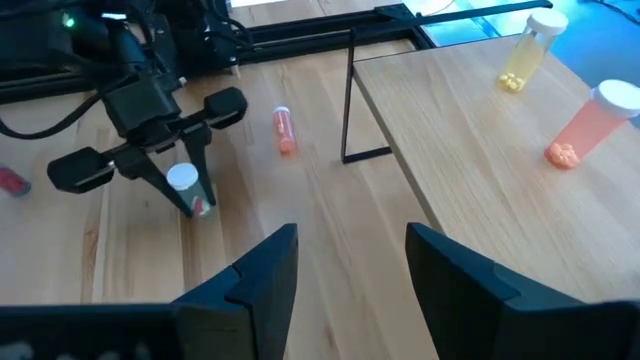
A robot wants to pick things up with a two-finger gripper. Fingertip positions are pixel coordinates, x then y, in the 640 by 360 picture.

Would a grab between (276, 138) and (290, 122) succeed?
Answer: No

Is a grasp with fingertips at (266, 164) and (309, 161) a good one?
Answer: No

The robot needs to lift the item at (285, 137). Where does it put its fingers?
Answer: [[269, 135], [300, 130]]

